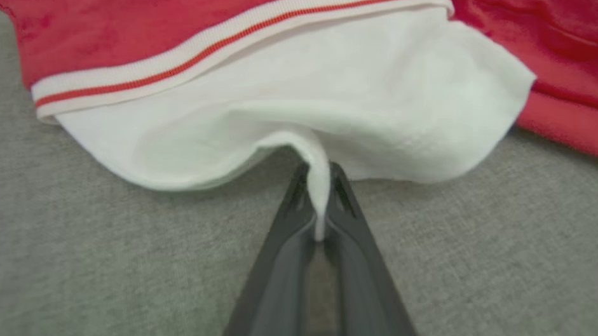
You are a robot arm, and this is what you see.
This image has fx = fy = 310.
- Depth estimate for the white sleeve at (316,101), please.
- 9cm
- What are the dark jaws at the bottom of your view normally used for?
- Gripping and holding objects.
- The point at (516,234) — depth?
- 10cm
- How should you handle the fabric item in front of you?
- Pinch it firmly but lift it slowly, so the soft cloth doesn't slip or get stretched.
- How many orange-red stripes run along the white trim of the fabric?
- There is one orange-red stripe along the trim.
